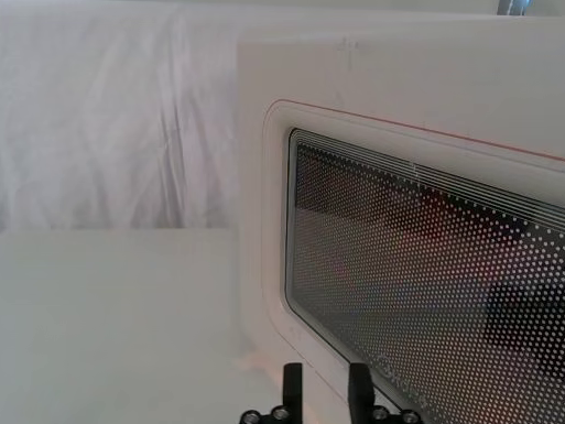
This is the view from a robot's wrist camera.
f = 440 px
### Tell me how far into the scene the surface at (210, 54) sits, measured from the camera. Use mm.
Looks like 620 mm.

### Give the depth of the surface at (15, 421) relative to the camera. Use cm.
Close to 30.4 cm.

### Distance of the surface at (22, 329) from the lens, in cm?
It's roughly 40.3 cm from the lens.

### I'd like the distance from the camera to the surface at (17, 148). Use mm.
Depth: 647 mm.

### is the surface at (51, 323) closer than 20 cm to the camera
No

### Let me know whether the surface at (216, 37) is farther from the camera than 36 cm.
Yes

